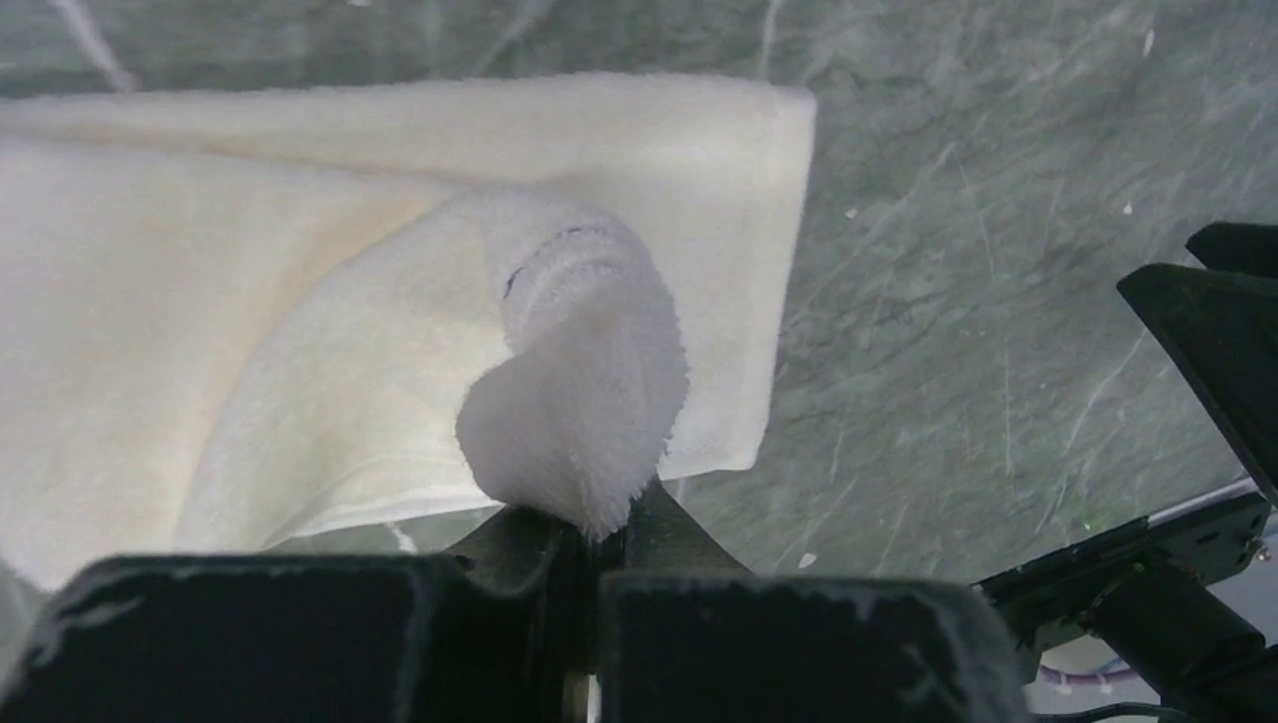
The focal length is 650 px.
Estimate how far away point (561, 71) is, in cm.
20.3
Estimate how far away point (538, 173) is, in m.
0.213
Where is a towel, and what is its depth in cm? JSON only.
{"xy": [259, 317], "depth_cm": 20.0}
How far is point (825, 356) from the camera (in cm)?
27.8
